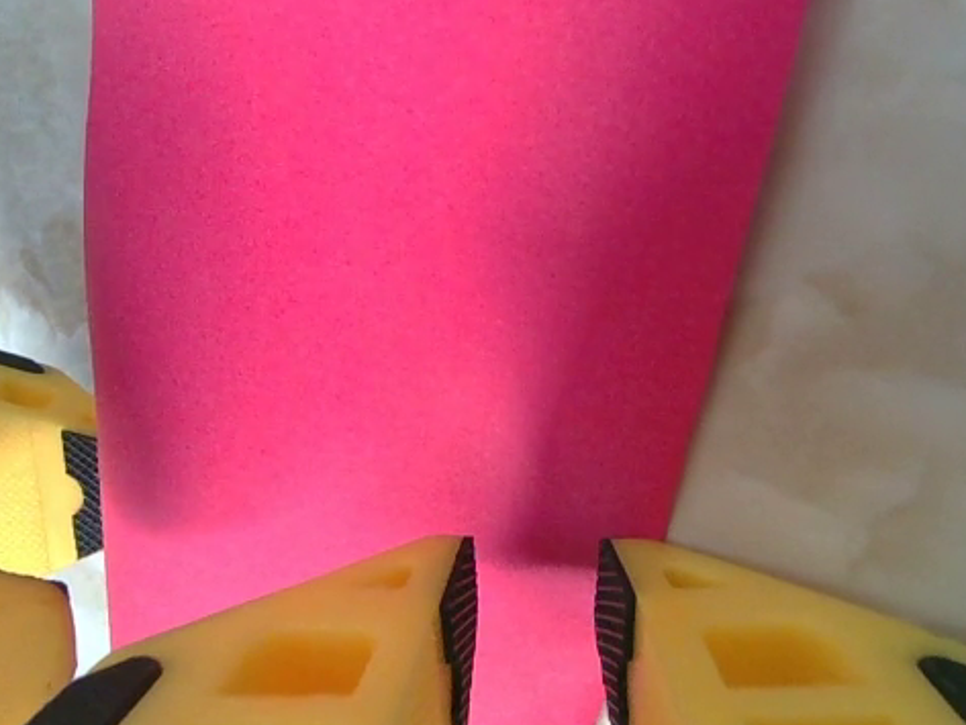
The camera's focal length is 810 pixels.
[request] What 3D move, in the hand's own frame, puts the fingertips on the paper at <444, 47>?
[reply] 1.0 cm to the left, then 5.7 cm up, then 1.9 cm forward
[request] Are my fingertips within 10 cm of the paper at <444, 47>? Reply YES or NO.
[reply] YES
